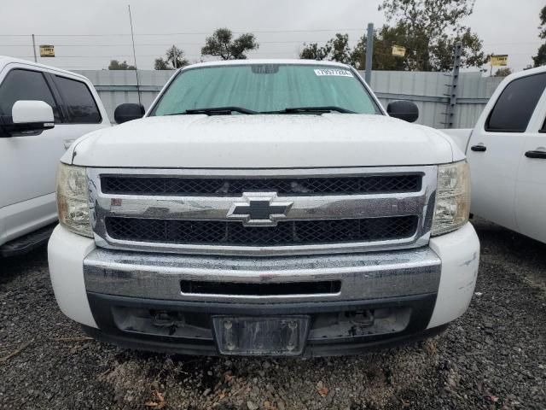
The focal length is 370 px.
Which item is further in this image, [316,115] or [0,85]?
[0,85]

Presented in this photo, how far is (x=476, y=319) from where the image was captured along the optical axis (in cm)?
262

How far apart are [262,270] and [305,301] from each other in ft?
0.74

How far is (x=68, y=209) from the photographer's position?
68.9 inches

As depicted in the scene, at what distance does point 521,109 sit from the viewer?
3527 mm

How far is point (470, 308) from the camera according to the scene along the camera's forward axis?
2.77 meters

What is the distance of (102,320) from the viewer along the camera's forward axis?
1660 mm

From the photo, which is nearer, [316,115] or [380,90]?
[316,115]

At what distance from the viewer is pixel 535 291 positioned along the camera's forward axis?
3045mm

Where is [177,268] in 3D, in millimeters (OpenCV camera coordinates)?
(-399, 264, 1552)

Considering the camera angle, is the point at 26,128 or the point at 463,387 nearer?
the point at 463,387

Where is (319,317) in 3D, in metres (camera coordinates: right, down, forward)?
(0.20, 0.49, 1.63)

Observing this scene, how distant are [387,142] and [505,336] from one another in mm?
1693

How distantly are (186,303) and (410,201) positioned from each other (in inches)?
41.6

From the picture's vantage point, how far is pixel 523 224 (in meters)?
3.28

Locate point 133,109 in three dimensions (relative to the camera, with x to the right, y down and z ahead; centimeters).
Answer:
(-116, -79, 310)

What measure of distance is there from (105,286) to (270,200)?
0.80 meters

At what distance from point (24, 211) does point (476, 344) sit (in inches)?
142

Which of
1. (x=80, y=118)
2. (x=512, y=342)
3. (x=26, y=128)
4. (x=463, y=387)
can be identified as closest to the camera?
(x=463, y=387)

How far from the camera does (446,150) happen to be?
5.60 feet

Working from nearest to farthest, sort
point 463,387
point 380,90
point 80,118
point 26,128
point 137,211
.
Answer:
1. point 137,211
2. point 463,387
3. point 26,128
4. point 80,118
5. point 380,90

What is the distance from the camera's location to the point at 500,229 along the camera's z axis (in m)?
4.70

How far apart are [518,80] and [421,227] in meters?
3.08
